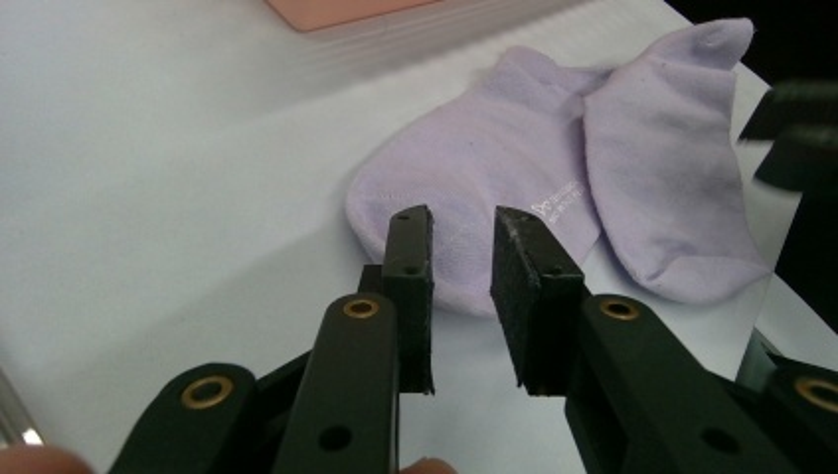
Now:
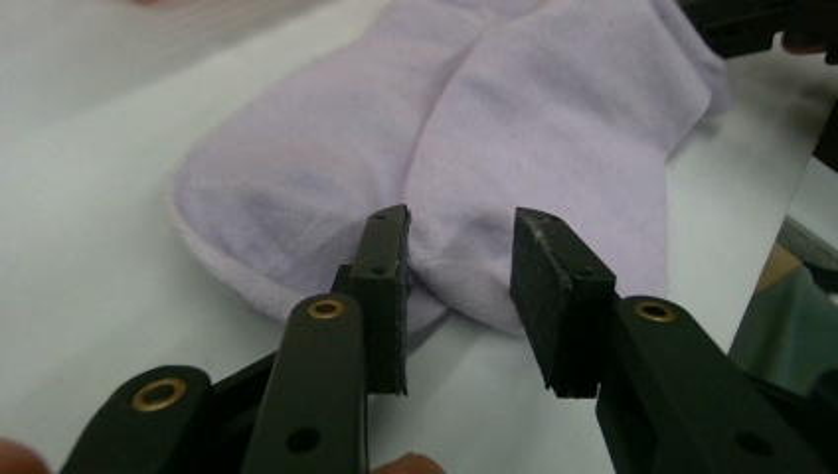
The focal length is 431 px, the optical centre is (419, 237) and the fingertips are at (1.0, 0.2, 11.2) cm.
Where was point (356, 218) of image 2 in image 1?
[485, 236]
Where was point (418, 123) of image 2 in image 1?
[517, 169]
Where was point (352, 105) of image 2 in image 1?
[469, 149]
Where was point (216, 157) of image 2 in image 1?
[379, 178]
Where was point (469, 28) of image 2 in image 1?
[550, 99]
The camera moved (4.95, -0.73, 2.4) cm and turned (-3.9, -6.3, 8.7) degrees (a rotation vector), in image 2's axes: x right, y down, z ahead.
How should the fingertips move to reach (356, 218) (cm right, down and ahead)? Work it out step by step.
Same point in image 1: (485, 236)
Lens distortion: small
Corrected for the turn = (485, 236) rotated by (3.9, 6.3, -8.7) degrees = (531, 192)
Disparity in x = 531 - 356 = 175 px
Pixels from centre = 531 - 419 = 112 px
Depth = (focal length * move right - pixels from centre * move ahead) / disparity = (431 * 4.95 - 112 * 2.4) / 175 = (2133.45 - 268.8) / 175 = 1864.65 / 175 = 10.7 cm
Right of the camera = (x - centre x) * depth / focal length = (356 - 419) * 10.7 / 431 = -1.6 cm
Down from the camera = (y - centre y) * depth / focal length = (218 - 237) * 10.7 / 431 = -0.5 cm
From the fingertips = (right, down, depth) - fingertips = (-1.6, -0.5, 10.7) - (1.0, 0.2, 11.2) = (-2.6, -0.7, -0.5) cm
Between the fingers? maybe
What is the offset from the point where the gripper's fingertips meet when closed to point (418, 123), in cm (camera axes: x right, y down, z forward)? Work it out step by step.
Same point in image 1: (517, 169)
Lens distortion: small
Corrected for the turn = (517, 169) rotated by (3.9, 6.3, -8.7) degrees = (556, 118)
Disparity in x = 556 - 418 = 138 px
Pixels from centre = 556 - 419 = 137 px
Depth = (focal length * move right - pixels from centre * move ahead) / disparity = (431 * 4.95 - 137 * 2.4) / 138 = (2133.45 - 328.8) / 138 = 1804.65 / 138 = 13.1 cm
Right of the camera = (x - centre x) * depth / focal length = (418 - 419) * 13.1 / 431 = 0.0 cm
Down from the camera = (y - centre y) * depth / focal length = (123 - 237) * 13.1 / 431 = -3.5 cm
From the fingertips = (right, down, depth) - fingertips = (0.0, -3.5, 13.1) - (1.0, 0.2, 11.2) = (-1.0, -3.7, 1.9) cm
Between the fingers? no
